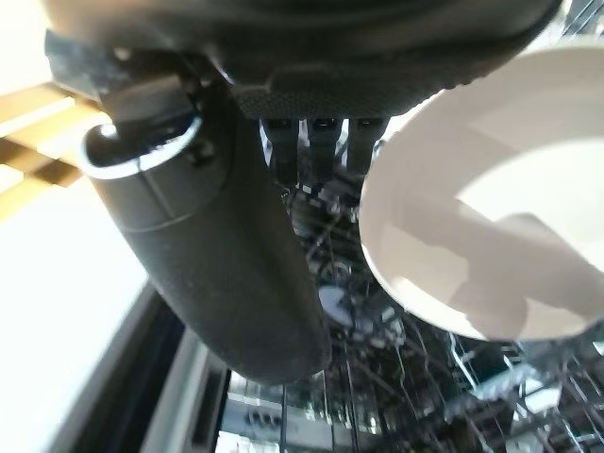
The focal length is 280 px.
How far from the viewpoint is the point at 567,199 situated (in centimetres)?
18.8

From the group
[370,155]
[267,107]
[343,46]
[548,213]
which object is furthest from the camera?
[548,213]

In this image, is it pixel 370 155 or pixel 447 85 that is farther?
pixel 370 155

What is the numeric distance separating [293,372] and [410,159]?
0.510 feet

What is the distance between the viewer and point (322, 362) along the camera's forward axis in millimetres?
97

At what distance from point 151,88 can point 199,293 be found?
0.135ft

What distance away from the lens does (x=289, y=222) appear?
7.1 centimetres

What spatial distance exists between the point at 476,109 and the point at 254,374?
0.607 ft

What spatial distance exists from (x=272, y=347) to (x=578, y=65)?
0.642 feet

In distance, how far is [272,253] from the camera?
64 millimetres

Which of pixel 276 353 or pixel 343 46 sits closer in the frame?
pixel 343 46

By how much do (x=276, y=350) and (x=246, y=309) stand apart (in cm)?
2.1

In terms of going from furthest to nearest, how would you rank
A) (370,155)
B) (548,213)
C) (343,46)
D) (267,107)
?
(548,213) → (370,155) → (267,107) → (343,46)

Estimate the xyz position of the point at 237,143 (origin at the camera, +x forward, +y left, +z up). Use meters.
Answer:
(0.053, 0.012, 0.017)

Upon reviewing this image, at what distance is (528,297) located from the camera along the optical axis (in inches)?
8.44

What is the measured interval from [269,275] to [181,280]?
0.019m

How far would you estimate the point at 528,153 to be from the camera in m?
0.185

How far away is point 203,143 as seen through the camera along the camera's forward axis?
48 millimetres

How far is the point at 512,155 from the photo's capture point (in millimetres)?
188

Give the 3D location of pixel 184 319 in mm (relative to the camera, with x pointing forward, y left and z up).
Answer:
(74, 30, -22)

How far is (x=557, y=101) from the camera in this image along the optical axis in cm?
15.8

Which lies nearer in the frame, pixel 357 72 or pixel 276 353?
pixel 357 72

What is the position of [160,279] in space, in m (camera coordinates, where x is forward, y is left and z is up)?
(0.064, 0.031, -0.010)
